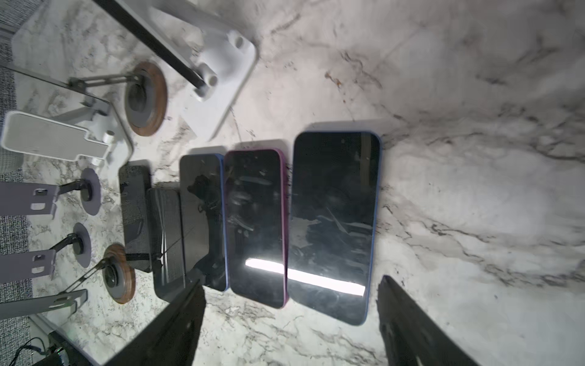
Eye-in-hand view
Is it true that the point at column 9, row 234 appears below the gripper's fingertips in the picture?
No.
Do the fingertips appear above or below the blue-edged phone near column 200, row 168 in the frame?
Below.
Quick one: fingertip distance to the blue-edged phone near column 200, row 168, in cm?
17.8 cm.
